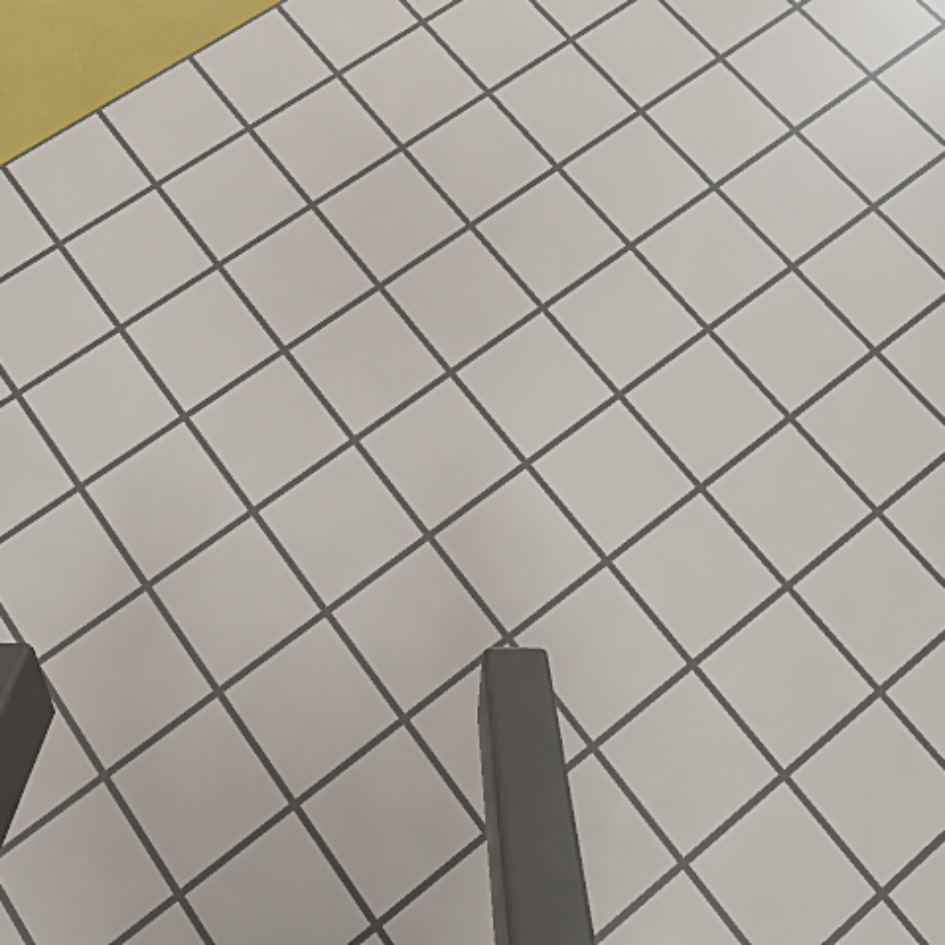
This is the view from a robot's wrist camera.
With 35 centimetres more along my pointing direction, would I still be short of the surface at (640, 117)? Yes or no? No
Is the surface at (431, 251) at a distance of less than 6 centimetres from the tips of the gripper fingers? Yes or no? No
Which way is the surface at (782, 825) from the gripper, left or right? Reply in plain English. Aligning the TCP with the surface at (782, 825) requires a shift to the right.
